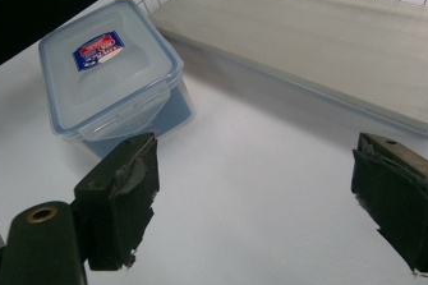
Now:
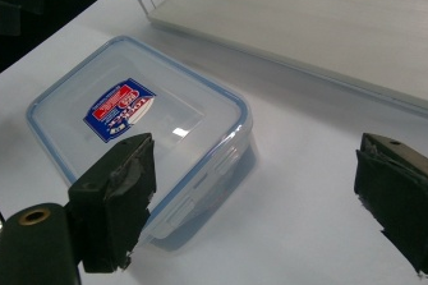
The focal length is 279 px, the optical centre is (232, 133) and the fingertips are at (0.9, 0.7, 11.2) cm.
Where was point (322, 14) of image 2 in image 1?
[306, 28]
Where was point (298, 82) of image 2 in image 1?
[281, 91]
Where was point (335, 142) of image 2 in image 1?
[312, 148]
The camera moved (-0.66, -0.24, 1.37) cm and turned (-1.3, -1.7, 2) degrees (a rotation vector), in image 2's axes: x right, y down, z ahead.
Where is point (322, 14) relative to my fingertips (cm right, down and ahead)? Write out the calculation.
In image 1: (306, 28)
Lens distortion: small
Without the rotation = (306, 28) rotated by (1.3, 1.7, -2) degrees = (312, 17)
Shift in x = 312 - 322 = -10 px
Pixels from centre = 312 - 232 = 80 px
Depth = (focal length * move right - pixels from centre * move ahead) / shift = (279 * (-0.66) - 80 * 1.37) / (-10) = (-184.14 - 109.6) / (-10) = -293.74 / (-10) = 29.4 cm
Right of the camera ≈ 9.6 cm
Down from the camera ≈ -12.7 cm
From the fingertips = (right, down, depth) - fingertips = (9.6, -12.7, 29.4) - (0.9, 0.7, 11.2) = (8.7, -13.4, 18.2) cm
Between the fingers? no
